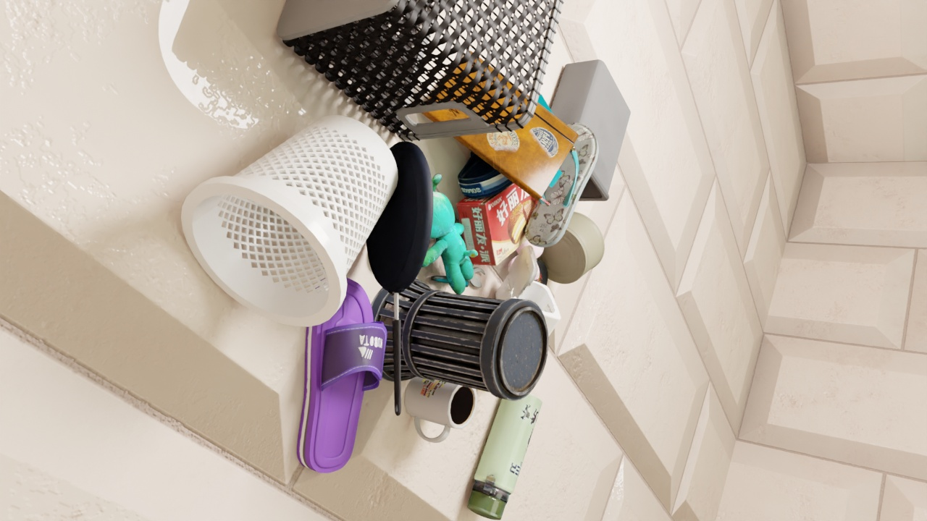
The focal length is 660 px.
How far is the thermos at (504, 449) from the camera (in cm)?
122.4
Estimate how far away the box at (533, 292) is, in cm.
117.5
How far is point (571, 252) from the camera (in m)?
1.270
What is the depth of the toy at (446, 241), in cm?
103.6
